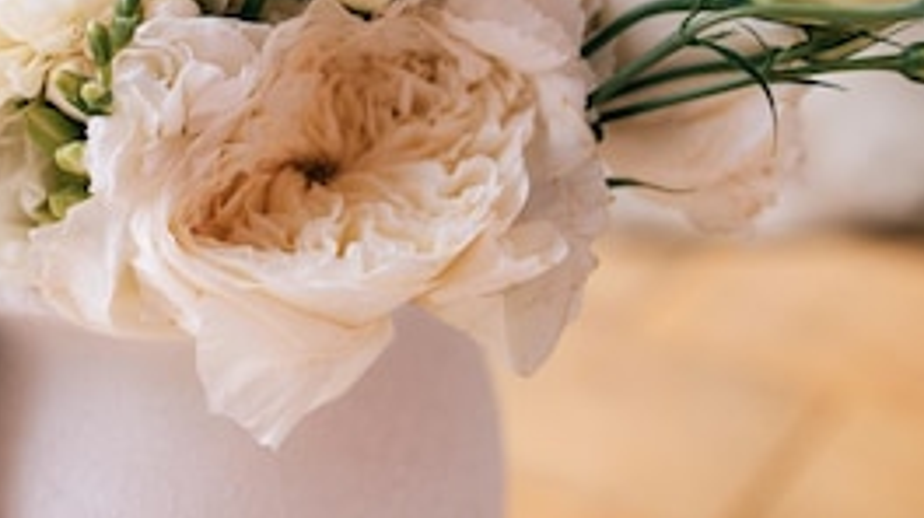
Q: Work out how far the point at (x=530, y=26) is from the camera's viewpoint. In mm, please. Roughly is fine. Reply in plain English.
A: Around 417 millimetres.
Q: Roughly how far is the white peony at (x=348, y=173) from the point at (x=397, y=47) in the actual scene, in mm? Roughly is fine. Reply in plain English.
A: Around 26 millimetres, point to point.
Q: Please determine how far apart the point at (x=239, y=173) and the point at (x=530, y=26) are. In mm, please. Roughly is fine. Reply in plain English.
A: 61 millimetres
